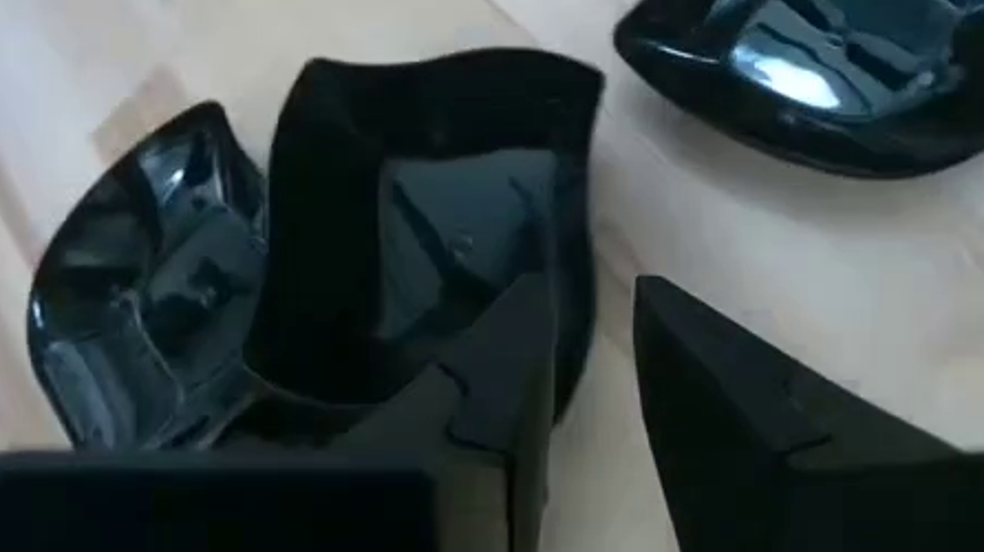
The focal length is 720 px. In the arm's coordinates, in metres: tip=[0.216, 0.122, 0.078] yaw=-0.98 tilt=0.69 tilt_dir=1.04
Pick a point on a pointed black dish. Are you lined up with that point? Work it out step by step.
Pointed black dish: pixel (850, 23)
Where the gripper would land if lowered straight down: (674, 325)
Offset right in the image: about 0.048 m
Offset up in the image: about 0.068 m
Image right, in the arm's axes = (cos(yaw), sin(yaw)) = (cos(-0.98), sin(-0.98)) = (0.557, -0.830)
Image up, in the arm's axes = (-sin(yaw), cos(yaw)) = (0.830, 0.557)
Move = offset right * image right + offset up * image up = 0.048 * (0.557, -0.830) + 0.068 * (0.830, 0.557) = (0.083, -0.002) m
Target = tip + move = (0.216, 0.122) + (0.083, -0.002) = (0.299, 0.120) m
Length of the move = sqrt(0.083^2 + (-0.002)^2) = 0.083 m
Lined up (within 0.02 m)? 0.083 >= 0.02, so no
